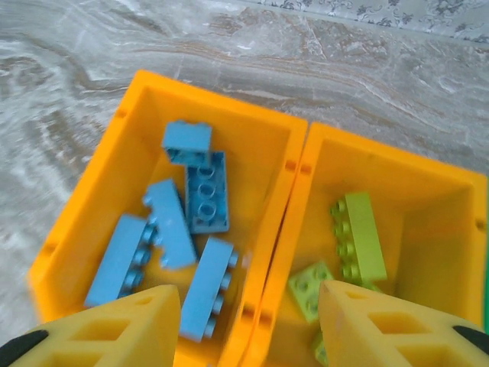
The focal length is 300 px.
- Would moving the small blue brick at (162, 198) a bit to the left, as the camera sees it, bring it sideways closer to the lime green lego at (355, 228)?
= no
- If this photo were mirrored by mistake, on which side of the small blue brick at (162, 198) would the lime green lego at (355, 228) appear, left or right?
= left
